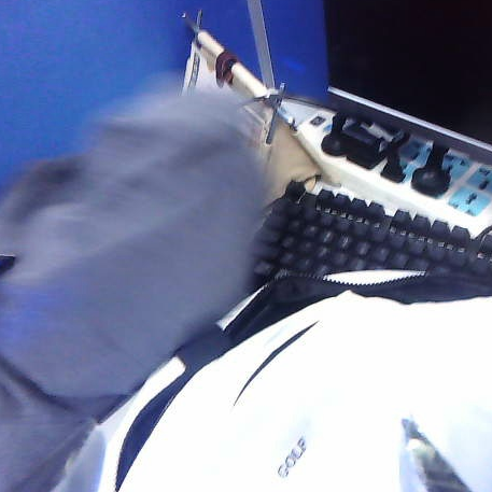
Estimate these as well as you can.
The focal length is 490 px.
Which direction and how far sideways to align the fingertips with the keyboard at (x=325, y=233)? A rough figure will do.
Right: 3 cm
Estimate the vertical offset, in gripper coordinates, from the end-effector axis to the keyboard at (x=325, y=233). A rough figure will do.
Down: 18 cm
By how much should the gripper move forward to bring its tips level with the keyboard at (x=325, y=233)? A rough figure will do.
36 cm
